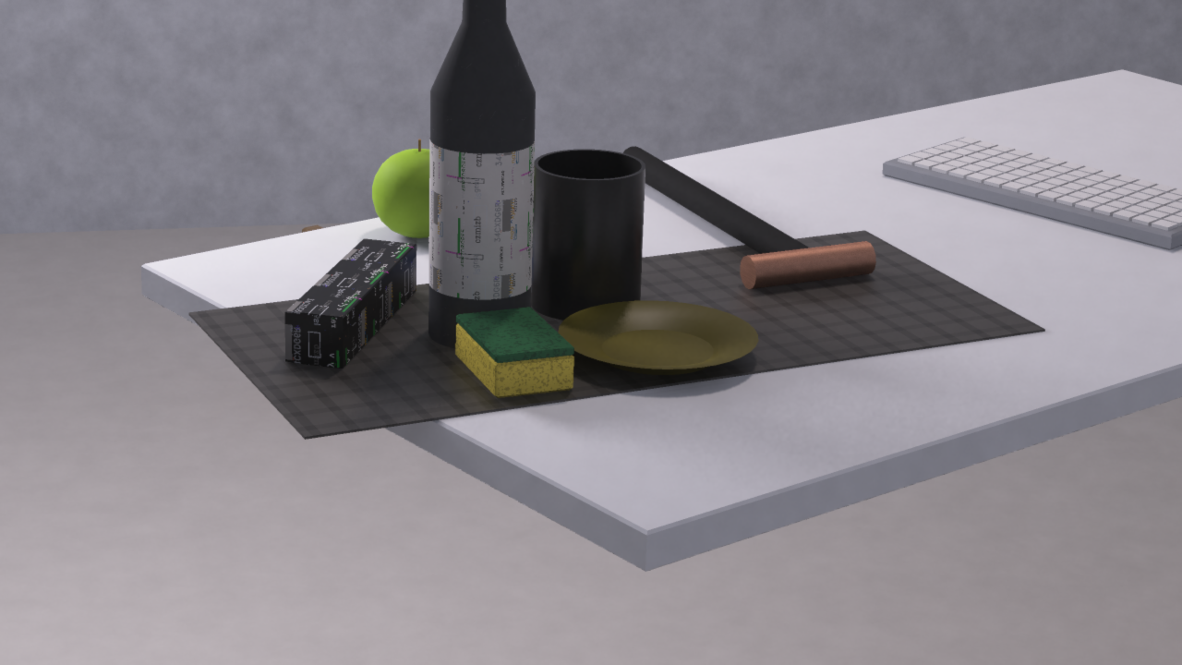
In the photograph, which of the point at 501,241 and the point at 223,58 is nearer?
the point at 501,241

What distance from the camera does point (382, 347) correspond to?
1839 millimetres

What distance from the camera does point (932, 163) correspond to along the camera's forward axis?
2.292m

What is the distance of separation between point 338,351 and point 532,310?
0.145 meters

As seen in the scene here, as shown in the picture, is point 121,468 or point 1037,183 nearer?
point 1037,183

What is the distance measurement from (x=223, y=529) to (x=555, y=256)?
1700 millimetres

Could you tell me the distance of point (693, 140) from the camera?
193.31 inches

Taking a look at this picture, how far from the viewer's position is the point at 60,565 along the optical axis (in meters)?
3.364

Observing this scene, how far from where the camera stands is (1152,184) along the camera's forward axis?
7.377ft

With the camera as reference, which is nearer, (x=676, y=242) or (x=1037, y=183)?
(x=676, y=242)

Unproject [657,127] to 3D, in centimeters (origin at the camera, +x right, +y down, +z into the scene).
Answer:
(13.1, -39.9, 488.7)

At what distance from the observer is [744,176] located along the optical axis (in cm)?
229.3

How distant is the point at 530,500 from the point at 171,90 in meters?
3.169

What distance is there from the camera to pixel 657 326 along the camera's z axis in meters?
1.883

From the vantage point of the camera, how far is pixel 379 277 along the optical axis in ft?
6.123

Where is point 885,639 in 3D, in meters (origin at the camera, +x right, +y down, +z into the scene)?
(0.379, 0.396, 3.231)

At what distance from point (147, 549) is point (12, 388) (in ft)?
2.164
